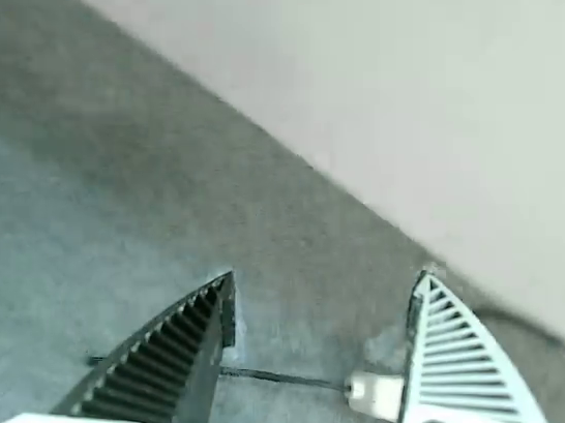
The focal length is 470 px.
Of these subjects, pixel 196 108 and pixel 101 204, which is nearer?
pixel 101 204

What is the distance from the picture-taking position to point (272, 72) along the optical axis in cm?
31.1

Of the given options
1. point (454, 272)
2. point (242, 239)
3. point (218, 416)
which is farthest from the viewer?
point (454, 272)

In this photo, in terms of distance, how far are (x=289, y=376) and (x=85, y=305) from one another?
4.38 inches

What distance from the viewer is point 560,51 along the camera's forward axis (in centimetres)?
22.6

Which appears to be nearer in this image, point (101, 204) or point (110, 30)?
point (101, 204)

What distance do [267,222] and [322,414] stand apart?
0.111m

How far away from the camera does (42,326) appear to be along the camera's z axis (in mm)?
216

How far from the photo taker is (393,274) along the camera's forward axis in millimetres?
302

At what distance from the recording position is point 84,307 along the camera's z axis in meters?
0.226

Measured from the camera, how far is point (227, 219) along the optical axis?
0.276 m

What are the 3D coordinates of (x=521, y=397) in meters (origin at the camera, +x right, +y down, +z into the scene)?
(0.041, 0.032, 0.083)

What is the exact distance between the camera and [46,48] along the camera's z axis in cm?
28.8

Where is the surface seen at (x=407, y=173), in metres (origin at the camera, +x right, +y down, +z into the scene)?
(0.082, -0.025, 0.311)

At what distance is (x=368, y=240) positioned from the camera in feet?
1.007

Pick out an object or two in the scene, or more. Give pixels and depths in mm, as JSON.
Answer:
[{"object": "small white plug", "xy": [377, 394], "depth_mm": 233}, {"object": "pale wall", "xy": [430, 97], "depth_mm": 272}]

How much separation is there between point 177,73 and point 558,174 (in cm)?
23.9

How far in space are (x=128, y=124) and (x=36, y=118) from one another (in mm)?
50
